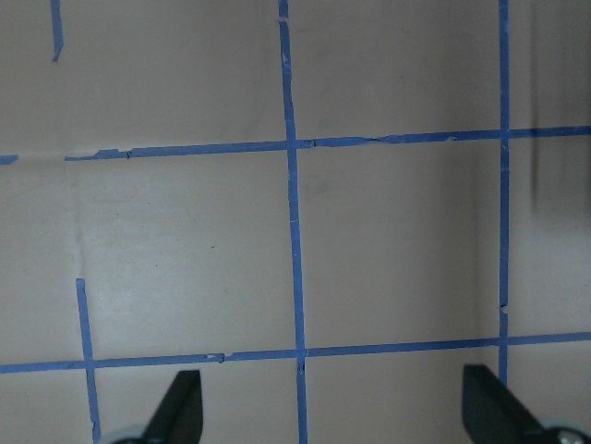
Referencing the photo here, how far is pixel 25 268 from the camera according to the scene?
1.577ft

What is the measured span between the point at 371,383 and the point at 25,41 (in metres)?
0.542

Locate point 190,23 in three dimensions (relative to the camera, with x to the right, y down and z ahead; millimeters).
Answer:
(-118, -209, 456)

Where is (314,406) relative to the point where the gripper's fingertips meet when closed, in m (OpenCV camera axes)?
(0.005, 0.162, 0.346)

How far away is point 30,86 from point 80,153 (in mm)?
88

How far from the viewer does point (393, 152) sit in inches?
18.71

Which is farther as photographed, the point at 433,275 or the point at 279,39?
the point at 433,275

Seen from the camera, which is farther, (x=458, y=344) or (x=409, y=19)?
(x=458, y=344)

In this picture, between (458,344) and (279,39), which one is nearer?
(279,39)

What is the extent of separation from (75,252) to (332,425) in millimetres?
361

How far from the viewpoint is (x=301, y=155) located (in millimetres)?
474

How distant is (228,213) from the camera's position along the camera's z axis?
479 millimetres

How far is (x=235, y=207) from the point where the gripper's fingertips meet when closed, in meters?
0.338

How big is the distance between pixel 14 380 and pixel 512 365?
0.587 meters

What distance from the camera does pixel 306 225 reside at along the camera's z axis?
18.98 inches

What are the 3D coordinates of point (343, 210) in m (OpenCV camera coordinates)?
(0.047, -0.010, 0.481)

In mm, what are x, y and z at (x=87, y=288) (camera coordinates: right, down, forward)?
(-243, 78, 485)

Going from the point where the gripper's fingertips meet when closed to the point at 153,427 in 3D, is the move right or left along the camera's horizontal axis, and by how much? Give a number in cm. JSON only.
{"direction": "left", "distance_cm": 4.9}

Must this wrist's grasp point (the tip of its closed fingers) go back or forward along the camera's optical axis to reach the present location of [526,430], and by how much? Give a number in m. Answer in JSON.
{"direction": "back", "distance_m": 0.050}

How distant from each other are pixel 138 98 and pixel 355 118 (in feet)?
0.779

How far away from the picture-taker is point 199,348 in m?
0.495

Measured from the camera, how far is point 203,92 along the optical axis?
464 millimetres

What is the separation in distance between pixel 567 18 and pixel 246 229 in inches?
16.63

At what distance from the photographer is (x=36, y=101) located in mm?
462

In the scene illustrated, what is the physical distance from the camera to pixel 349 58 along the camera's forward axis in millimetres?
463
